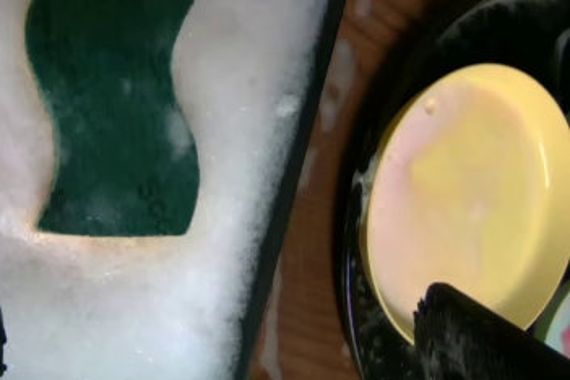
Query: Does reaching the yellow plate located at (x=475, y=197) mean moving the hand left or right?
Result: right
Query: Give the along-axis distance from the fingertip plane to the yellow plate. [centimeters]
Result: 21.9
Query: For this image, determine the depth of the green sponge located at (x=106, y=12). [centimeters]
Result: 22.0
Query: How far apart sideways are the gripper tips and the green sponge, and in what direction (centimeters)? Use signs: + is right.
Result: -4.3
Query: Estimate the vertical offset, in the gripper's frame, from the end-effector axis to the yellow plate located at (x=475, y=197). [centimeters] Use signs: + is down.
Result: 12.3
